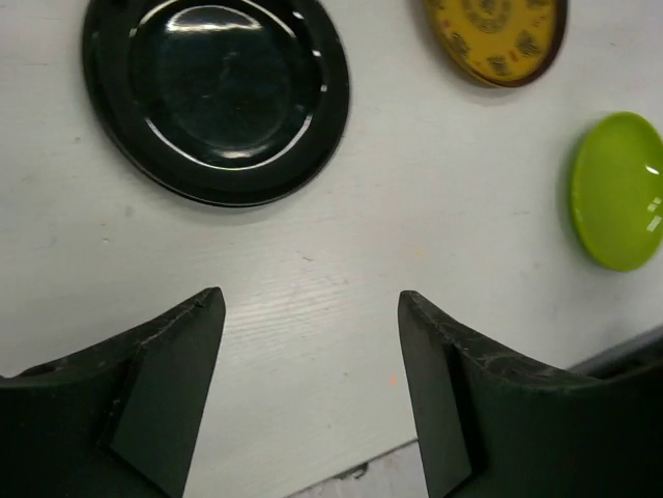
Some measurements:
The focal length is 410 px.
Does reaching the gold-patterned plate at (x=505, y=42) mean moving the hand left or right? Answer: Right.
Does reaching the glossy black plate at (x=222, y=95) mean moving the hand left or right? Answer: Left.
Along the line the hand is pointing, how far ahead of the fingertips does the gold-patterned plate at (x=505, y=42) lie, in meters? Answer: Approx. 0.265 meters.
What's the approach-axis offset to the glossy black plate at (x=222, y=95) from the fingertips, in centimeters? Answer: Approx. 14.1 centimeters.
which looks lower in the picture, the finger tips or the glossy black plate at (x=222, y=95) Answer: The finger tips.
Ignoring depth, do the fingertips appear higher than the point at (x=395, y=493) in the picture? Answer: Yes.
